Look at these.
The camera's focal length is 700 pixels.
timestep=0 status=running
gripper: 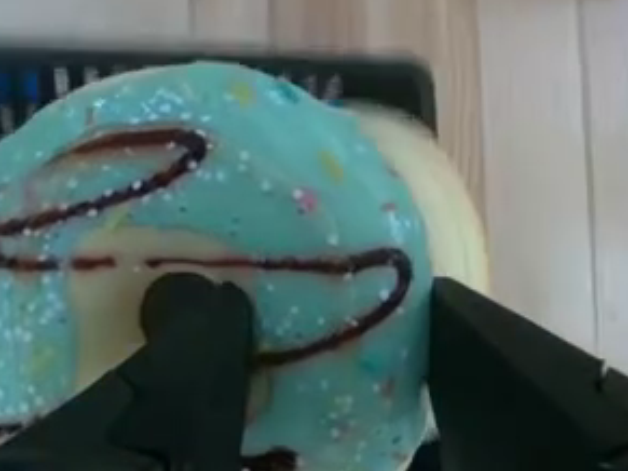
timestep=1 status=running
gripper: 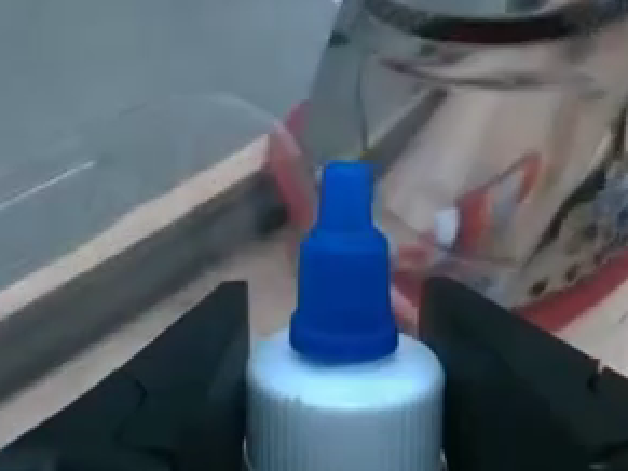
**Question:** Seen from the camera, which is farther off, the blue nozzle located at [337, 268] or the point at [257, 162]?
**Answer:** The point at [257, 162]

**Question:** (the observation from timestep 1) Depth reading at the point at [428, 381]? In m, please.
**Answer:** 0.088m

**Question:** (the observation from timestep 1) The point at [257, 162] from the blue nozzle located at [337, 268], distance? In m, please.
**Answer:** 0.231m

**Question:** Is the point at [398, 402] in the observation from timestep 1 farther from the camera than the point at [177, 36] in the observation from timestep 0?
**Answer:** No

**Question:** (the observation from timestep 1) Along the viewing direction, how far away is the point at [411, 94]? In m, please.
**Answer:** 0.184m

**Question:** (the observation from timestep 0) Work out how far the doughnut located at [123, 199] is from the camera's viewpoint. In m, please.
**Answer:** 0.100m

